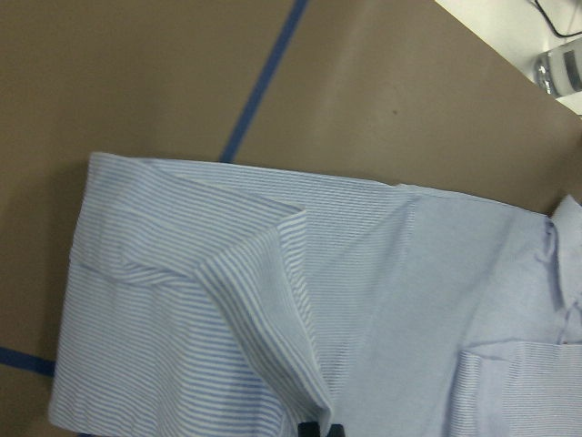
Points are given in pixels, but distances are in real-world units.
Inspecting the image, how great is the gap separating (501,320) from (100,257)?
38.7 cm

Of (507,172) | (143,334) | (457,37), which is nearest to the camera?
(143,334)

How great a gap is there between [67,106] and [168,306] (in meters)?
0.155

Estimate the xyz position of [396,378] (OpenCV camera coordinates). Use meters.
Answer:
(0.095, 0.142, 0.381)

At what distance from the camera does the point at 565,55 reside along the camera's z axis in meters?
0.561

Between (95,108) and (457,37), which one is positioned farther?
(457,37)

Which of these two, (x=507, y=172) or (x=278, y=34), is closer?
(x=278, y=34)

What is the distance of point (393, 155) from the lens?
14.86 inches

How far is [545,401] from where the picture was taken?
0.459m

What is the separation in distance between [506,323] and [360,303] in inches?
7.08

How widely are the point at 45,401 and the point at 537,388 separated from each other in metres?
0.467

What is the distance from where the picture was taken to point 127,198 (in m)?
0.236

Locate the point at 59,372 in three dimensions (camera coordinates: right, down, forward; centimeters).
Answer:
(-13.4, 8.7, 24.3)

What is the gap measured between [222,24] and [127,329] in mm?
225

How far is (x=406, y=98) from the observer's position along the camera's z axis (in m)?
0.382

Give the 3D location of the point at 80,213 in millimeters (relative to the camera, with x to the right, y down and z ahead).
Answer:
(-127, -5, 254)

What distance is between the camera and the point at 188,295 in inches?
8.44

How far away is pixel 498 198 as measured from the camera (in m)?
0.431

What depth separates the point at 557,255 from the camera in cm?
45.6

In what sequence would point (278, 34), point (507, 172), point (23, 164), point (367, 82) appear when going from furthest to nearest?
point (507, 172), point (367, 82), point (278, 34), point (23, 164)

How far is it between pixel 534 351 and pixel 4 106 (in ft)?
1.717

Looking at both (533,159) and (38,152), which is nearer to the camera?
(38,152)

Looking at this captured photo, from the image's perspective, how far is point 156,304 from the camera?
0.224 metres
